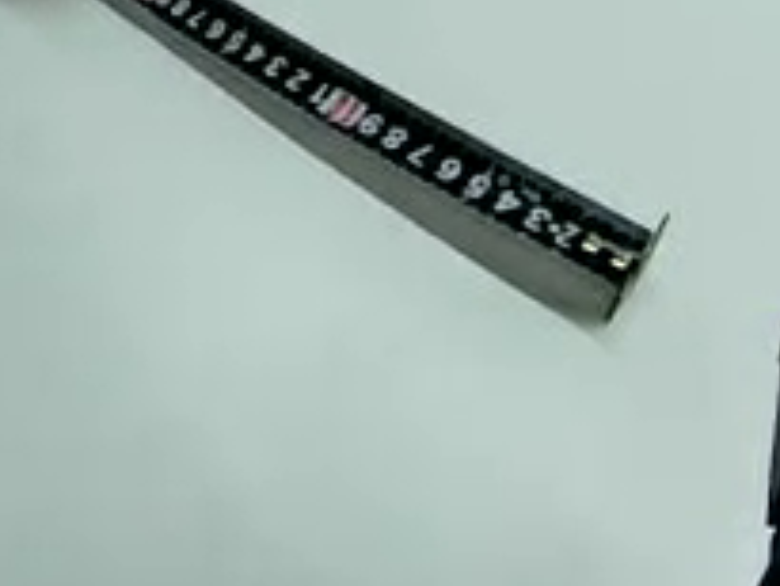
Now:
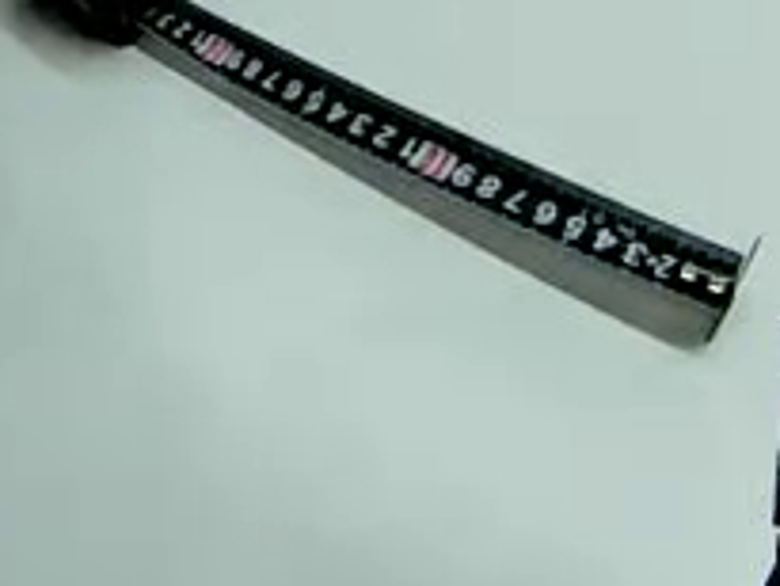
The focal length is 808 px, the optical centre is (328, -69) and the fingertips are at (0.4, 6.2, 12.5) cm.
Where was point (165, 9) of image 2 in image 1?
out of view
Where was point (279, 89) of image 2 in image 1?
[203, 27]
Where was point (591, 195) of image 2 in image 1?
[498, 155]
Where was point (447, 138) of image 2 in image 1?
[357, 86]
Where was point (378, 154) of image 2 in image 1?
[290, 97]
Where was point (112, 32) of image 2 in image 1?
out of view
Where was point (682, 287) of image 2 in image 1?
[583, 258]
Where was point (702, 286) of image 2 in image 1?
[603, 259]
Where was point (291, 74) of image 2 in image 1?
[215, 13]
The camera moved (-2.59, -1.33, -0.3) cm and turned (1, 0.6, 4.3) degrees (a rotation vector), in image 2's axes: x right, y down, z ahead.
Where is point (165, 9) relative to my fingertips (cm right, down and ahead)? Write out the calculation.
Same point in image 1: out of view, so can't triangulate
Depth by eye ~ 32.5 cm
Right of the camera ~ -6.7 cm
Down from the camera ~ 3.2 cm
Offset = (right, down, depth) - fingertips = (-6.7, 3.2, 32.5) - (0.4, 6.2, 12.5) = (-7.1, -3.0, 20.0) cm
Would closing now pinch that exact spot? no
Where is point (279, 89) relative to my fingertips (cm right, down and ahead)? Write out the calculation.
Same point in image 1: (203, 27)
Lens distortion: small
Corrected for the turn = (203, 27) rotated by (-1, -0.6, -4.3) degrees = (202, 51)
Parallax in x = 202 - 279 = -77 px
Pixels from centre = 202 - 328 = -126 px
Depth = (focal length * move right - pixels from centre * move ahead) / parallax = (808 * (-2.59) - (-126) * (-0.3)) / (-77) = (-2092.72 - 37.8) / (-77) = -2130.52 / (-77) = 27.7 cm
Right of the camera = (x - centre x) * depth / focal length = (279 - 328) * 27.7 / 808 = -1.7 cm
Down from the camera = (y - centre y) * depth / focal length = (89 - (-69)) * 27.7 / 808 = 5.4 cm
Offset = (right, down, depth) - fingertips = (-1.7, 5.4, 27.7) - (0.4, 6.2, 12.5) = (-2.1, -0.8, 15.2) cm
Would closing now pinch that exact spot? no
